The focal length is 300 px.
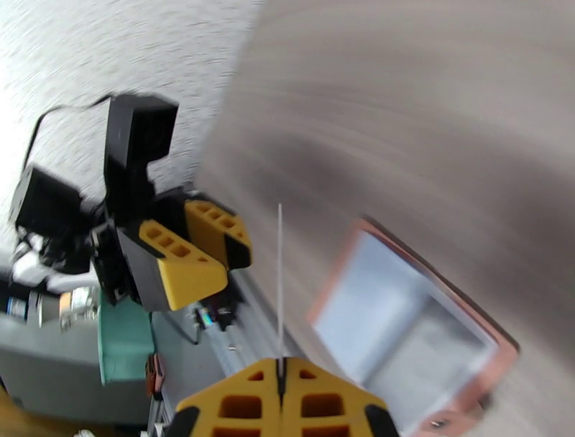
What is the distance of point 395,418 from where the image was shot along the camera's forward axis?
0.552ft

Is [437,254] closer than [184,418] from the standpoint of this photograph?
No

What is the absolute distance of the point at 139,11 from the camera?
1.531 ft

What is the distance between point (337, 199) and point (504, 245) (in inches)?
6.04

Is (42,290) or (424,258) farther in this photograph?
(42,290)

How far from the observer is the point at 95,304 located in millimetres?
1066

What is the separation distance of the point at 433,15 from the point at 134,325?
91.1 centimetres

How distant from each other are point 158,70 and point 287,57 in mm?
351

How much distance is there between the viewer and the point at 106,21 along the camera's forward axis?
43.9cm

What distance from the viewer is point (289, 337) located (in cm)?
28.8

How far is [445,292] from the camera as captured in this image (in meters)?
0.17

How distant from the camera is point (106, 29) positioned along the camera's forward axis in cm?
45.0

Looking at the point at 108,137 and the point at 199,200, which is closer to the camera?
the point at 108,137

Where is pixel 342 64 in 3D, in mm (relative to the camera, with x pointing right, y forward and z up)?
(59, 281, 166)

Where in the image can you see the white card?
(279, 287)

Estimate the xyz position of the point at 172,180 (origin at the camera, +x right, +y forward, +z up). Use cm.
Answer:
(-27.4, 68.6, 10.0)

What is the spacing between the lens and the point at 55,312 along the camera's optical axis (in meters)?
0.82

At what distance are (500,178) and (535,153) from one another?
30mm
